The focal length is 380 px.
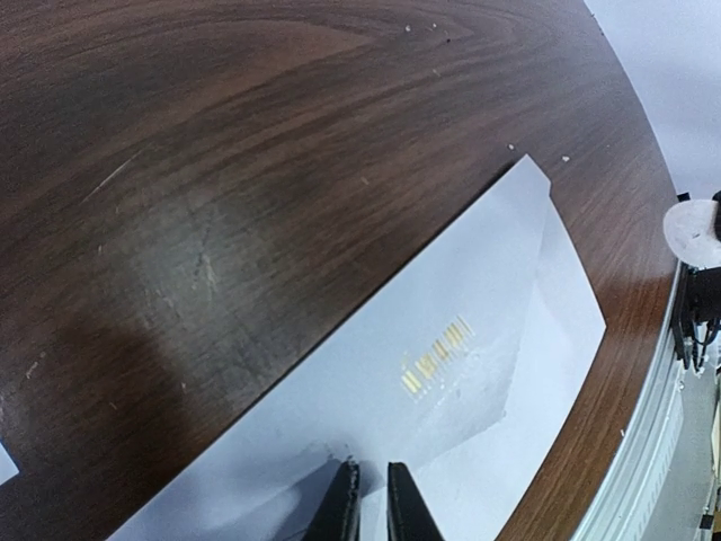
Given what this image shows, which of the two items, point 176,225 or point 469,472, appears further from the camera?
point 469,472

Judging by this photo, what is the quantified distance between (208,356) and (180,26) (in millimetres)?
101

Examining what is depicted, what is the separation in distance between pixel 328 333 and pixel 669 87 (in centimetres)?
58.0

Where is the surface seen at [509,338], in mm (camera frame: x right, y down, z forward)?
(56, 23, 144)

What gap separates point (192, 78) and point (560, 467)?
8.72 inches

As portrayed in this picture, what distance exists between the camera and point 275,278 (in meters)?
0.10

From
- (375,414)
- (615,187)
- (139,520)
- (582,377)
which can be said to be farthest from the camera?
(615,187)

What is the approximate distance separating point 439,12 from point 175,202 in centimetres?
16.7

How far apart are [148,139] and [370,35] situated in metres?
0.10

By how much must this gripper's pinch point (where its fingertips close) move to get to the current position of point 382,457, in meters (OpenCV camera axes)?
(0.003, -0.001, 0.012)

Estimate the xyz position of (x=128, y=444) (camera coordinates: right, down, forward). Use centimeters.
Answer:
(-5.7, 3.8, 7.2)

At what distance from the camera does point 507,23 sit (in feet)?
0.67

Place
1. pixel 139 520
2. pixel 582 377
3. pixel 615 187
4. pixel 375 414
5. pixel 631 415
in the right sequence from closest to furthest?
pixel 139 520, pixel 375 414, pixel 582 377, pixel 631 415, pixel 615 187

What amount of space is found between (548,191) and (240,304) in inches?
6.39

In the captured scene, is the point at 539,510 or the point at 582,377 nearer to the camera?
the point at 539,510

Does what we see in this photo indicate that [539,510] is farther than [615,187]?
No

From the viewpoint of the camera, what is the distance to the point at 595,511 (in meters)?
0.18

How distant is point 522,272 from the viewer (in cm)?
15.3

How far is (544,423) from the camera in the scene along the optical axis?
0.494ft

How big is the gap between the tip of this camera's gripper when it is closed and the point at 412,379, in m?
0.03

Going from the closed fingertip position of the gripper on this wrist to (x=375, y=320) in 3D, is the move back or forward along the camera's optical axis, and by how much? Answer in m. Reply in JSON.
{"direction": "forward", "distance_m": 0.019}

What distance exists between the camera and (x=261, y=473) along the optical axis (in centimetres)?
8.7

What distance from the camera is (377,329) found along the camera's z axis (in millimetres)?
112

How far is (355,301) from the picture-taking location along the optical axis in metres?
0.11

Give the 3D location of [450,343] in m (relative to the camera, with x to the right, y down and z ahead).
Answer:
(0.027, 0.021, 0.126)

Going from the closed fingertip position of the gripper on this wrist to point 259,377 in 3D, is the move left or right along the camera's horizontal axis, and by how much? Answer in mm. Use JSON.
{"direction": "left", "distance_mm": 29}

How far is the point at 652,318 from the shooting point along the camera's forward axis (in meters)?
0.26
